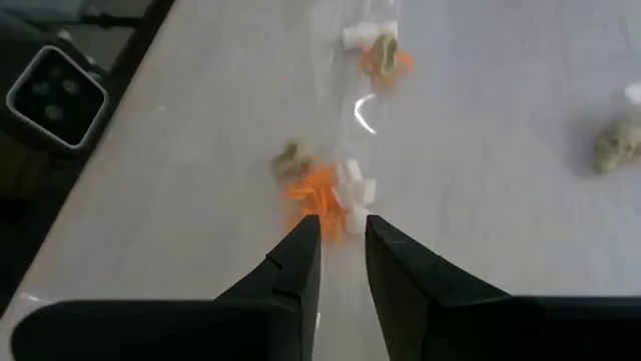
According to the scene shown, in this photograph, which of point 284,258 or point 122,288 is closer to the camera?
point 284,258

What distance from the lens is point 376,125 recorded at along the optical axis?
181 millimetres

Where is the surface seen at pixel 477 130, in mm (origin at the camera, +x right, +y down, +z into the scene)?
(85, -26, 173)

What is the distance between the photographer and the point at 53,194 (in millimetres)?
180

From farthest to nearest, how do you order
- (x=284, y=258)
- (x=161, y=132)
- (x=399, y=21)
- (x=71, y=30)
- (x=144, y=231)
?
(x=71, y=30) → (x=399, y=21) → (x=161, y=132) → (x=144, y=231) → (x=284, y=258)

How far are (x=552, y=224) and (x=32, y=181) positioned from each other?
0.898 ft

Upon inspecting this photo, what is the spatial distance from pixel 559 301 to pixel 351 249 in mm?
116

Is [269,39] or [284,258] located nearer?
[284,258]

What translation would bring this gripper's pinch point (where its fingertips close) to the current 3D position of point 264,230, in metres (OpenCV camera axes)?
(-0.037, 0.007, 0.051)

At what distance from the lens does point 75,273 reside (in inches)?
6.29

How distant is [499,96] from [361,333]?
147 mm

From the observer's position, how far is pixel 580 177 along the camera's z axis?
15.6 centimetres

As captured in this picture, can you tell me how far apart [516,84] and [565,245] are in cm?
9.3

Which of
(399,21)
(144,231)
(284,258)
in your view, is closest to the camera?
(284,258)

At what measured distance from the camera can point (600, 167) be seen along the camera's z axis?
15.6cm

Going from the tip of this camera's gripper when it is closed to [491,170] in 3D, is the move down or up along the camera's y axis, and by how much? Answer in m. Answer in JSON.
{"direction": "up", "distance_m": 0.022}

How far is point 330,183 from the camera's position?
0.15 meters

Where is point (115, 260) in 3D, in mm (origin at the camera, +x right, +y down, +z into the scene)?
(-101, 41, 161)

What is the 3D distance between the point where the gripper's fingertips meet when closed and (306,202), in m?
0.05

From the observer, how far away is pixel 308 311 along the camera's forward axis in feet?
0.23

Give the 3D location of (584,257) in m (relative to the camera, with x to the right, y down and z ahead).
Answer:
(0.115, 0.034, 0.139)

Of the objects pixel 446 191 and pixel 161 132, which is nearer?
pixel 446 191

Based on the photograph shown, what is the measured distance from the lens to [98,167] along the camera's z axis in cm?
18.8

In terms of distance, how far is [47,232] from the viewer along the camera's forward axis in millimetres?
171

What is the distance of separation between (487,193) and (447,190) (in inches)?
0.74

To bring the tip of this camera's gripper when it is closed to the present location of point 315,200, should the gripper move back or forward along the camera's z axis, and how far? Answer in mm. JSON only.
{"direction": "forward", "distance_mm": 47}

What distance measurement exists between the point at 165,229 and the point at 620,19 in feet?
0.96
